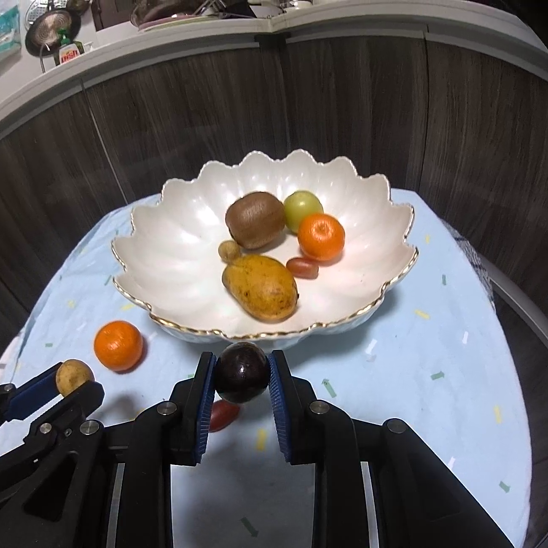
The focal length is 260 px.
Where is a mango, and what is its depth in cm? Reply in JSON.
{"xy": [261, 287], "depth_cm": 19.8}
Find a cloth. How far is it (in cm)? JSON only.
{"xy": [427, 358], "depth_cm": 16.5}
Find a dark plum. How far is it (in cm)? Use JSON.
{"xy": [243, 372], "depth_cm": 10.6}
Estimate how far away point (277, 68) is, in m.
0.452
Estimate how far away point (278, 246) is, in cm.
27.8
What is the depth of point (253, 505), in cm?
12.4
